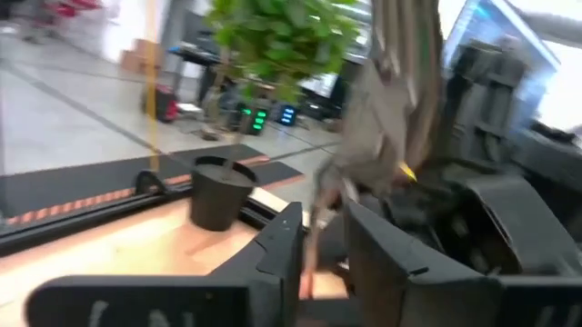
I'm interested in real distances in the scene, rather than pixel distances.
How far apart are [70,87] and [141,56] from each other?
196.7 centimetres

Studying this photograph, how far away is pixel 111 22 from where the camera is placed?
5.270 metres

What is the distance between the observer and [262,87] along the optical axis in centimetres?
45.0

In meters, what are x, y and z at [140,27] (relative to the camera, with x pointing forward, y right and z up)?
(5.384, -2.827, 2.566)

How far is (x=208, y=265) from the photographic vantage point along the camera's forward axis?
1.376 feet

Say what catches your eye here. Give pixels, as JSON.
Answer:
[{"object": "fork", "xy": [309, 259]}]

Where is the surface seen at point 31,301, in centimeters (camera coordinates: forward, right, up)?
(3.5, -3.1, -1.6)

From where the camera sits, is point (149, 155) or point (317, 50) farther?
point (149, 155)

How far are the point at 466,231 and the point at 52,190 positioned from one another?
7.430ft

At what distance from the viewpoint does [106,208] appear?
1.402ft

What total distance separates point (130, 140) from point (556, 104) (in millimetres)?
4728

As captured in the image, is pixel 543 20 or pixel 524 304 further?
pixel 543 20

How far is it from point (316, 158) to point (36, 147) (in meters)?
3.653

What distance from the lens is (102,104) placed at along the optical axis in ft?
12.060

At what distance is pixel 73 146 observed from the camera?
94.40 inches

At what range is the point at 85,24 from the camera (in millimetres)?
5202

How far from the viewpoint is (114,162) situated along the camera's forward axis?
2.406 meters

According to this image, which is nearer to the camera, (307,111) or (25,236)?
(25,236)
